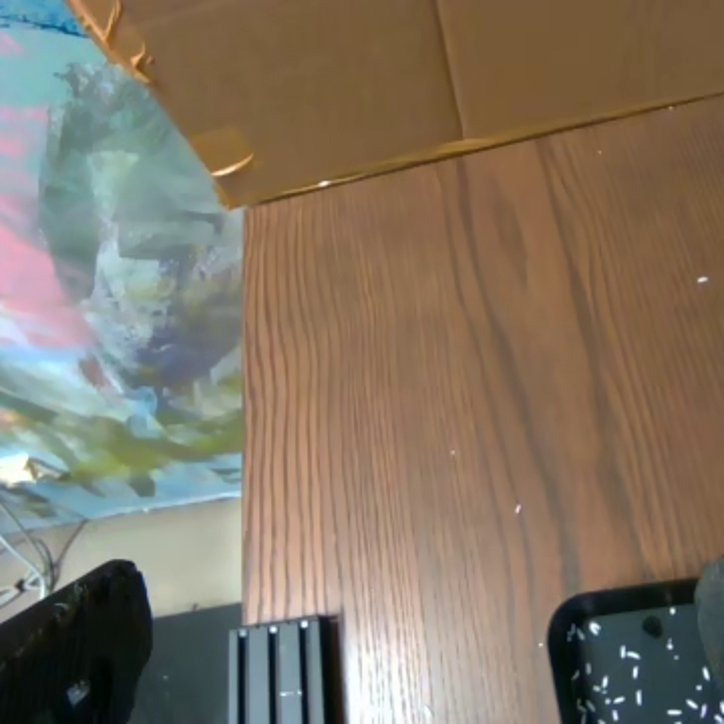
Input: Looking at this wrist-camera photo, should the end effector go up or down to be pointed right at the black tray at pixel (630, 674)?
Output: Down.
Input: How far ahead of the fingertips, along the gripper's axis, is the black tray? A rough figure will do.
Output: Approximately 181 millimeters.
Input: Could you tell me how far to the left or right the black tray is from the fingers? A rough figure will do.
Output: Right: 120 millimeters.
